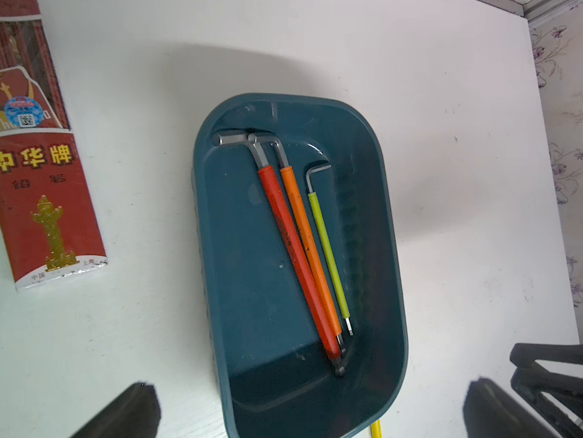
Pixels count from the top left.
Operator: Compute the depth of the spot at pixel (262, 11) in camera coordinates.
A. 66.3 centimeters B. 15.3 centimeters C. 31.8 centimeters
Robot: C.
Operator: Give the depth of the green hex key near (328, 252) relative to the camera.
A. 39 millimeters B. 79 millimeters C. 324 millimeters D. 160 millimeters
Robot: C.
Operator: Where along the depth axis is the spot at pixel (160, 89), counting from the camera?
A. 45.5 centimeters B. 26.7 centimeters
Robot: B.
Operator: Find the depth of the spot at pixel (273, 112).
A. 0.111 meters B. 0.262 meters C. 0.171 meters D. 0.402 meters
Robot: B.
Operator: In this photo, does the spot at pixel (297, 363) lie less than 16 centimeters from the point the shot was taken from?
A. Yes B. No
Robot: B.
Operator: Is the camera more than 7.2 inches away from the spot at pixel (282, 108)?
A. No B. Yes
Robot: B.
